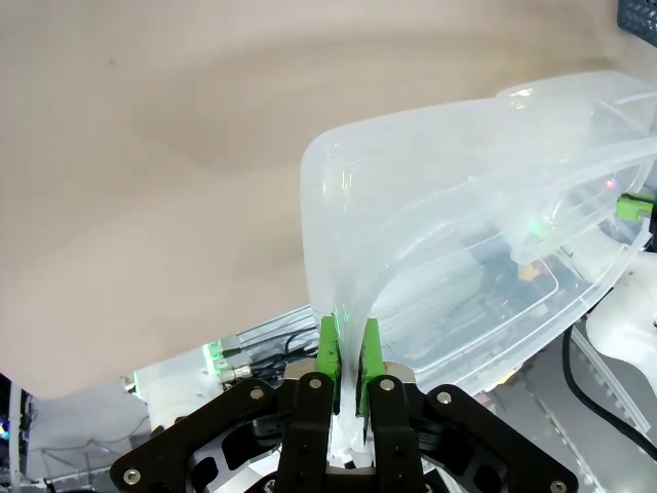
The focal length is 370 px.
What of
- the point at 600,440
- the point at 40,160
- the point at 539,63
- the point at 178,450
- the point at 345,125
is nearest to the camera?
the point at 178,450

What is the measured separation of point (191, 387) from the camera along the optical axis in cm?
52.7

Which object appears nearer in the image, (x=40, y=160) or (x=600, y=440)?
(x=40, y=160)

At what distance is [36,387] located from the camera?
368mm

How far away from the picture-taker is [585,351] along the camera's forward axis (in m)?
2.484

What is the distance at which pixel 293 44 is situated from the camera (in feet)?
0.808

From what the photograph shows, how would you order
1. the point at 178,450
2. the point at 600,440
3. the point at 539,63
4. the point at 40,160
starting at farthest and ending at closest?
the point at 600,440, the point at 539,63, the point at 40,160, the point at 178,450

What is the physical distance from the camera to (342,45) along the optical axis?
26.0 centimetres

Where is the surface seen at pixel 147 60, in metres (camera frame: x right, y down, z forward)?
(-0.125, -0.132, 0.212)

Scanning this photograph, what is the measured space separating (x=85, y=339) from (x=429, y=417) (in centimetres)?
40.0

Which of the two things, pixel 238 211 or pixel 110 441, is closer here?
pixel 238 211

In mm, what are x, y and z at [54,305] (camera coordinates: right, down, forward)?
(-280, 55, 306)

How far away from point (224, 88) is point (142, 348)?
316 mm

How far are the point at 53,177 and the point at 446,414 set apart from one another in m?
0.302

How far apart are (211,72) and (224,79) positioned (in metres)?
0.011

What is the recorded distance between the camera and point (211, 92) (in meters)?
0.248

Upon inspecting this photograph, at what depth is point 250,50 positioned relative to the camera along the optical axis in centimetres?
23.8

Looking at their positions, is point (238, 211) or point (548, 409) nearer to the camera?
point (238, 211)

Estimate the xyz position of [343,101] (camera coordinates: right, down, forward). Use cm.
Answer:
(1.3, -12.7, 29.5)

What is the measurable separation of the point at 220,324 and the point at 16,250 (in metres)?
0.245

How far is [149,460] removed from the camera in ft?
0.246

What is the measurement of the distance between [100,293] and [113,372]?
14.8 centimetres

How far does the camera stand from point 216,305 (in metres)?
0.400
